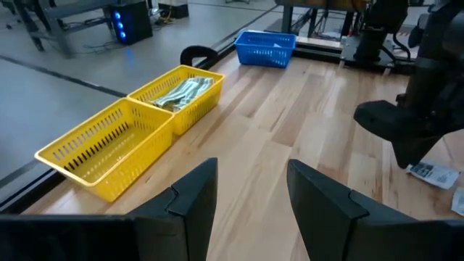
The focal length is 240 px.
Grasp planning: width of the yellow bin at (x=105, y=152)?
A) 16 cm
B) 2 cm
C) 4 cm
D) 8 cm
A) 16 cm

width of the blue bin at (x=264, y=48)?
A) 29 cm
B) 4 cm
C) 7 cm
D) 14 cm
D) 14 cm

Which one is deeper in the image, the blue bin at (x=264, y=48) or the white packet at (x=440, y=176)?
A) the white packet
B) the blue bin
B) the blue bin

